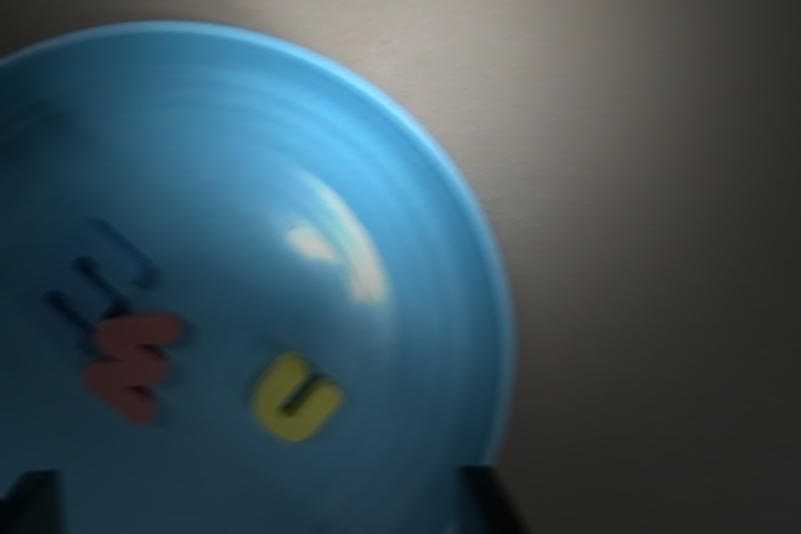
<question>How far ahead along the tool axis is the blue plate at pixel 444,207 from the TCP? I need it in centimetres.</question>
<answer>4 cm more.</answer>
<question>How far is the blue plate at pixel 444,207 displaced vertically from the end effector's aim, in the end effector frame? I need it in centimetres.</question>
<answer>Go 6 cm up.</answer>
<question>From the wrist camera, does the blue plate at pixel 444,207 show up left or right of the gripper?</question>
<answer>It's right for the blue plate at pixel 444,207.</answer>
